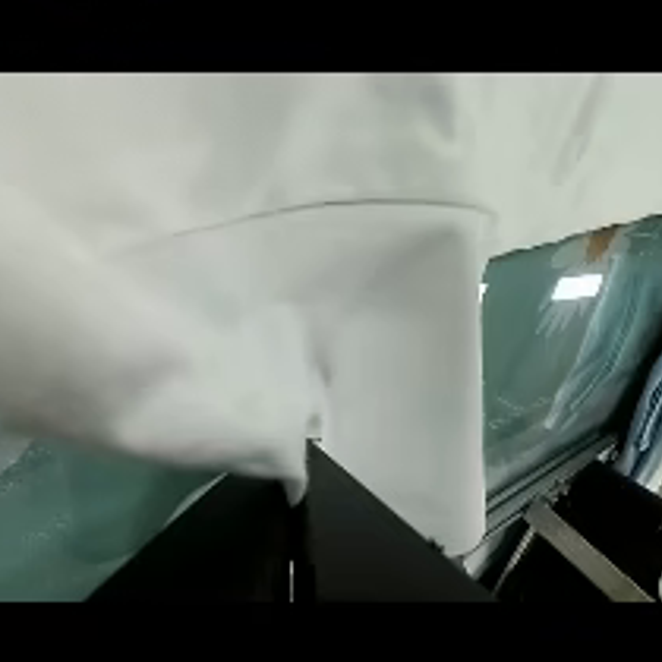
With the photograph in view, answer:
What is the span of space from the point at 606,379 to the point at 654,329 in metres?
0.074

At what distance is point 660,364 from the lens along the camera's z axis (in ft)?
2.143

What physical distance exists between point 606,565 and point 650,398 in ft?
0.641

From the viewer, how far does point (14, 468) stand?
0.154 metres

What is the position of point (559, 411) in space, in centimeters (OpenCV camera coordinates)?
(14.8, 5.2, 49.7)

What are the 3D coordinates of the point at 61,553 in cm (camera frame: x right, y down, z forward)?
(-6.5, 5.3, 17.8)

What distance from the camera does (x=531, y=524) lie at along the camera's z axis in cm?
54.8

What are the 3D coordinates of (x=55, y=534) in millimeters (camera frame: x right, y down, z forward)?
(-64, 48, 173)

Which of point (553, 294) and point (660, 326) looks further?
point (660, 326)

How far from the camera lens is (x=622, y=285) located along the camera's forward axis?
18.10 inches

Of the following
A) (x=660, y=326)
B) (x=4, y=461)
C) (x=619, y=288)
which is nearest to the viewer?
(x=4, y=461)

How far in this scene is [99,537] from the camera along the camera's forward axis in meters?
0.186

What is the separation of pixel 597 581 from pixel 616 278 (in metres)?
0.214

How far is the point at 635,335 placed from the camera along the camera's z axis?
21.94 inches

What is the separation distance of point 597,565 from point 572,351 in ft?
0.550

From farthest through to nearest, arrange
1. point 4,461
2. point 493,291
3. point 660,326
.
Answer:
point 660,326
point 493,291
point 4,461

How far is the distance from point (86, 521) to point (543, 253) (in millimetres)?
227

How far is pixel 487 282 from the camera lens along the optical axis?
0.973 feet

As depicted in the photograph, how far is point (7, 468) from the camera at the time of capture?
6.00 inches

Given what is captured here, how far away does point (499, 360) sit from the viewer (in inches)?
14.11

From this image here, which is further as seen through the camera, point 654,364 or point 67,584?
point 654,364

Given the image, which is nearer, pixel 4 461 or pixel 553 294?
pixel 4 461

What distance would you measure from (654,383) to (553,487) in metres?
0.160
